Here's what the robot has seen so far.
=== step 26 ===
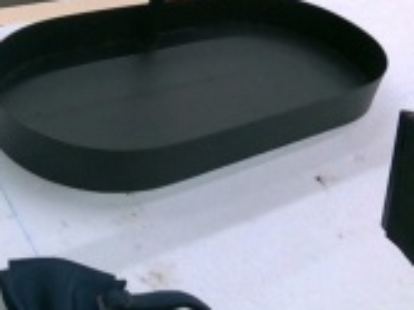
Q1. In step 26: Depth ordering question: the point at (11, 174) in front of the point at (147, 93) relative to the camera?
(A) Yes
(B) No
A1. A

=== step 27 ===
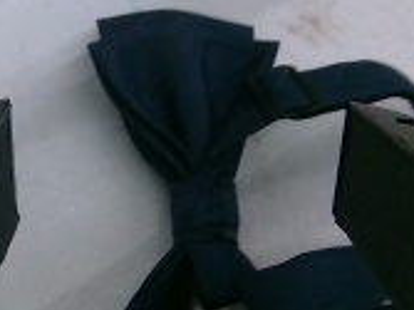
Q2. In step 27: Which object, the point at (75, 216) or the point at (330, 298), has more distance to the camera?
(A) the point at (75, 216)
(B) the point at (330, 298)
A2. A

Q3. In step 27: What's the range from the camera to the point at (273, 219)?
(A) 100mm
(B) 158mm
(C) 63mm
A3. B

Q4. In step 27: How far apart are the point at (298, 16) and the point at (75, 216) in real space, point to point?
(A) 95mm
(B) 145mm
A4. A

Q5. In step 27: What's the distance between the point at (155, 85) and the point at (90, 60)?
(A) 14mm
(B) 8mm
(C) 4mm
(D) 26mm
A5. D

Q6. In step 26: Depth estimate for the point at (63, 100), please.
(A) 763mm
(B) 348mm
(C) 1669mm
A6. B

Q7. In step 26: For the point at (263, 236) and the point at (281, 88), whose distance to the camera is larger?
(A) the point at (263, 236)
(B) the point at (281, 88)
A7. B

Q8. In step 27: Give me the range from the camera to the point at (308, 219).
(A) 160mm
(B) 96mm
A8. A

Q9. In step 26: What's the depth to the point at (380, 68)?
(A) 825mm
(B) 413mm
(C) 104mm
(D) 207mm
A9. B

